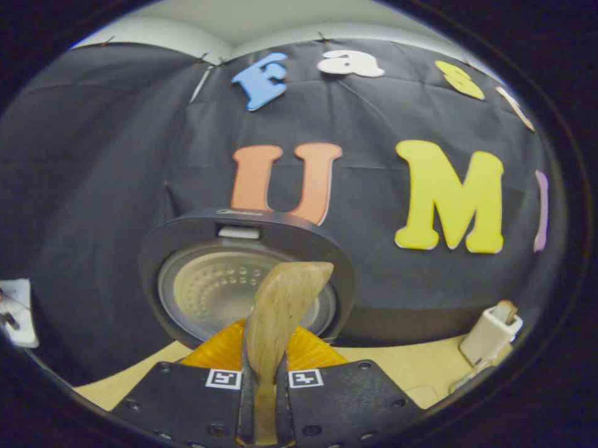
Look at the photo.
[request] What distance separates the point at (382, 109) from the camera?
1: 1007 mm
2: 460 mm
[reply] 2
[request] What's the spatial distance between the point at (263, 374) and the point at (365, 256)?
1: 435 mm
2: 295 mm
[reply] 1
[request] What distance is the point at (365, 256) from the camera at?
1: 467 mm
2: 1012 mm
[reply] 1
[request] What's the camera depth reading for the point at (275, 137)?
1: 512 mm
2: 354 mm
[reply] 1
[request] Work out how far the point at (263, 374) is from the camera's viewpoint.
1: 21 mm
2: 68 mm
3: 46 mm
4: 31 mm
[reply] 2
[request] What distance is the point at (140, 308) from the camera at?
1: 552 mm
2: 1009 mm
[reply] 1
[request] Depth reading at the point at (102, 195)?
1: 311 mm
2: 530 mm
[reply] 2
